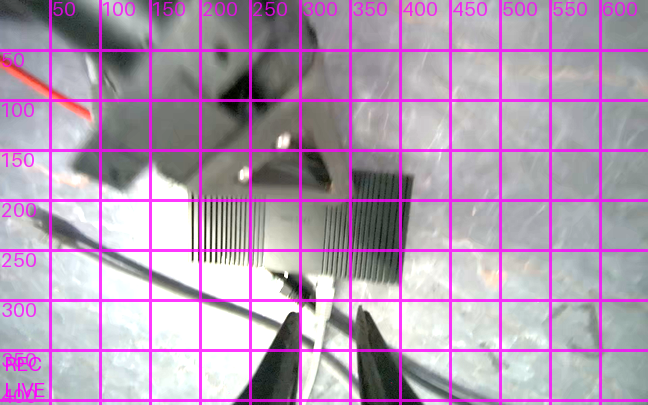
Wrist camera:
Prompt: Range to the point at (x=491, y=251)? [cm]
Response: 16.3 cm or so.

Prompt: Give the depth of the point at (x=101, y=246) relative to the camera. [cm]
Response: That's 18.3 cm.

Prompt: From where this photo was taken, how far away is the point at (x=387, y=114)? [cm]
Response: 15.7 cm or so.

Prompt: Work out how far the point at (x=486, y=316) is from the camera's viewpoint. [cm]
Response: Somewhere near 16.9 cm.

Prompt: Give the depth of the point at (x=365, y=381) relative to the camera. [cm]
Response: I'd say 7.4 cm.

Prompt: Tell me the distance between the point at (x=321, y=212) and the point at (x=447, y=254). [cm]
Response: approx 9.9 cm

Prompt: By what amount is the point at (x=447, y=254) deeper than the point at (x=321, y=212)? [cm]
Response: 2.5 cm more distance.

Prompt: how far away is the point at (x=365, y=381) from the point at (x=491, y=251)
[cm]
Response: I get 13.9 cm.

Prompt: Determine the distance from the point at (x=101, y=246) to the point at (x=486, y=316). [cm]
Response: ~30.5 cm

